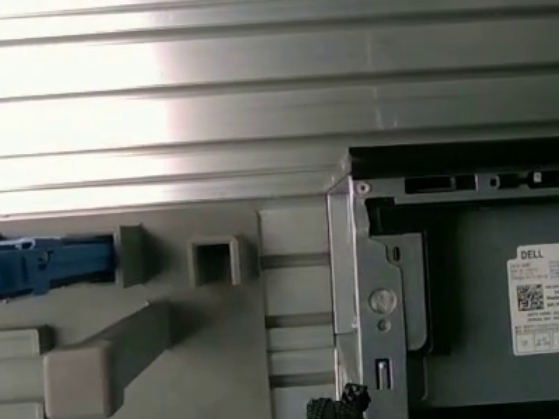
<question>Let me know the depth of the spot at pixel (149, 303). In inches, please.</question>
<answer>14.4</answer>
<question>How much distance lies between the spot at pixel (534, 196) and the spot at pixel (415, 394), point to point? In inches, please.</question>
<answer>3.4</answer>
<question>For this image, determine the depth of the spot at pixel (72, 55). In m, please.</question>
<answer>0.378</answer>
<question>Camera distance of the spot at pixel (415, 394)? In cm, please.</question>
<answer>21.1</answer>
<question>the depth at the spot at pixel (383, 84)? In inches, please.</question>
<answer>14.6</answer>
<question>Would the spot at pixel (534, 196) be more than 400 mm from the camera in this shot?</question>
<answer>Nope.</answer>
